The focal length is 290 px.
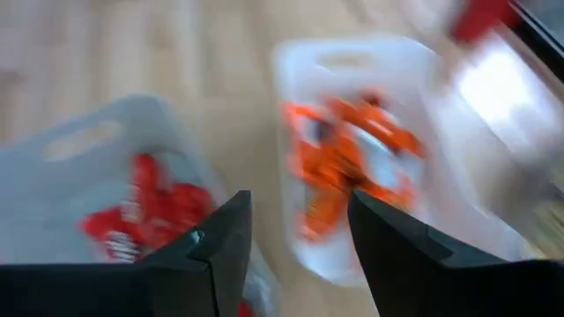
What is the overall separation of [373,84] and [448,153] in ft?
0.330

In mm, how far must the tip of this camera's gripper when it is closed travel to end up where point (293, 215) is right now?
150

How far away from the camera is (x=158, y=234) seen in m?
0.213

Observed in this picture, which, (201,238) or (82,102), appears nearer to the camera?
(201,238)

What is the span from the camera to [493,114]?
1.061ft

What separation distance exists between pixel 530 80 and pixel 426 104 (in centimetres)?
20.1

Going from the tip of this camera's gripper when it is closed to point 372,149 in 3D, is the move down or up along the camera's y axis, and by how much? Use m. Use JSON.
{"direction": "up", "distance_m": 0.025}

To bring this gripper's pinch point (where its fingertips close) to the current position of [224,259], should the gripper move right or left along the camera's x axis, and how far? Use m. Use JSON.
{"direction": "left", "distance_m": 0.023}

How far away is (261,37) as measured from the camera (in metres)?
0.372

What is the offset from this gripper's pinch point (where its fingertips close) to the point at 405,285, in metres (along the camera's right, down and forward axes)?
(0.021, 0.014, -0.038)

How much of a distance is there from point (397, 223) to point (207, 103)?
0.275m

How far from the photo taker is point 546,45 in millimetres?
361

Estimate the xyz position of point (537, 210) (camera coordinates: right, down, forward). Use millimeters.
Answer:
(240, 51, 266)

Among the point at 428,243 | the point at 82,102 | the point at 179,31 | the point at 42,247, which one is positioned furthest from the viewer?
the point at 179,31

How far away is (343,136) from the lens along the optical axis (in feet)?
0.798

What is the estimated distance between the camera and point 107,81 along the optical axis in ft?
1.079

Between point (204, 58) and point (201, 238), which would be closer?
point (201, 238)

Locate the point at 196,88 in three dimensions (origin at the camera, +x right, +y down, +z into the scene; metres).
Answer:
(-0.095, -0.078, 0.327)

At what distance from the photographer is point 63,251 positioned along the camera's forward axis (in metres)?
0.232

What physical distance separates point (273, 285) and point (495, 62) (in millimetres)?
382

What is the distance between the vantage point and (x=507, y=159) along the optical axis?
29.5 centimetres

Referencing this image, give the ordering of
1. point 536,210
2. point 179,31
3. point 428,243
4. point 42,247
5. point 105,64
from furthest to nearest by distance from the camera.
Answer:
point 179,31 → point 105,64 → point 536,210 → point 42,247 → point 428,243

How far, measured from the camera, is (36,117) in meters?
0.301

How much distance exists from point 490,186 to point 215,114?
0.288 meters

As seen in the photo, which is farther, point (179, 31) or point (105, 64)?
point (179, 31)

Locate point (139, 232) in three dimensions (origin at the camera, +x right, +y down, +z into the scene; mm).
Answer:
(-108, 59, 220)

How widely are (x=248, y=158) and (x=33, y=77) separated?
27.2 cm
